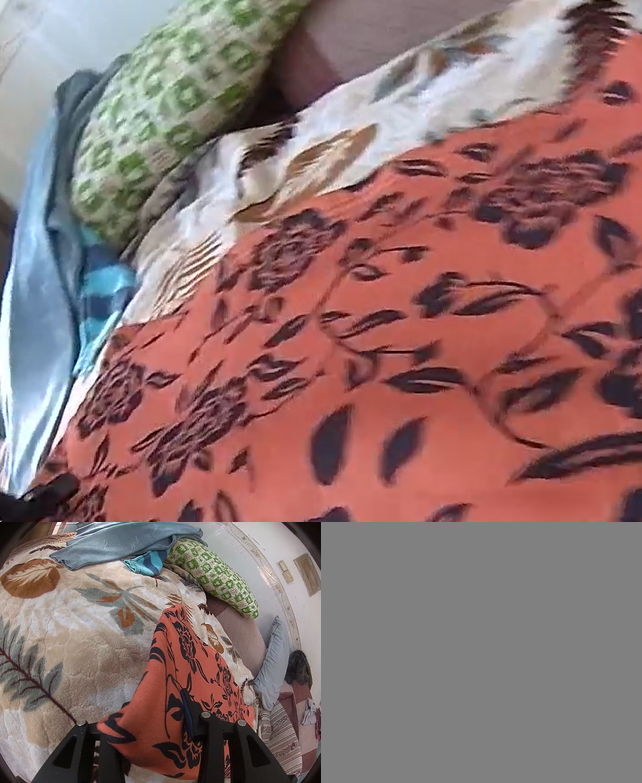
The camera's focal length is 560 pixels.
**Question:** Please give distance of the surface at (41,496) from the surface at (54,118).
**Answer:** 64.6 centimeters

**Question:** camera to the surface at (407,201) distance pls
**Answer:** 29.6 centimeters

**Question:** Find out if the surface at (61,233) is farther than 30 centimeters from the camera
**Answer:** Yes

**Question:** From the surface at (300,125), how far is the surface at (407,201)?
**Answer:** 37.9 centimeters

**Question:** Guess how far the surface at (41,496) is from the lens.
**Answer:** 30.8 centimeters

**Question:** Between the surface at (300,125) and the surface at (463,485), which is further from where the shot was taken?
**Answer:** The surface at (300,125)

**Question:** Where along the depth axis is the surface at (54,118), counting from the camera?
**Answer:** 78.2 centimeters

